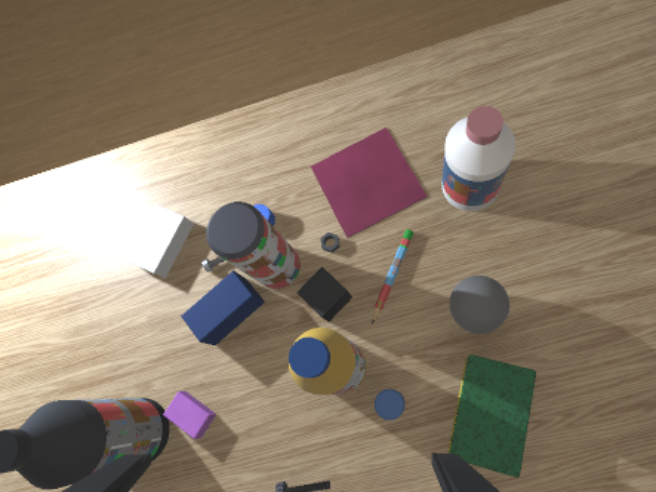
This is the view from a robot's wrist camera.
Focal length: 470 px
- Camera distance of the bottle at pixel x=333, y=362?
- 37.0 centimetres
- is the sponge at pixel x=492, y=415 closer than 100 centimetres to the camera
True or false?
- True
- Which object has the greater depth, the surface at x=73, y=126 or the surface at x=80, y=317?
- The surface at x=73, y=126
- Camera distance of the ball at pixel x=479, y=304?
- 42.7 centimetres
